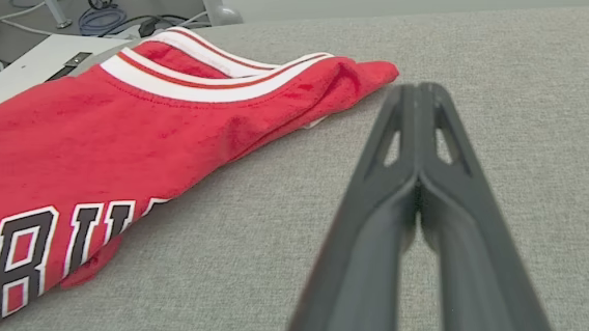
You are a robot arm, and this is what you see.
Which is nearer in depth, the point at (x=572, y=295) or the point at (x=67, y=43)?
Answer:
the point at (x=572, y=295)
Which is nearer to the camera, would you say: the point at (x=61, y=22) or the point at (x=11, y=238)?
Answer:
the point at (x=11, y=238)
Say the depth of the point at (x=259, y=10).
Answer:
about 74.2 cm
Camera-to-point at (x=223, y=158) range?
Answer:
about 31.2 cm
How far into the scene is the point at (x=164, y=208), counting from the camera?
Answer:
about 32.5 cm
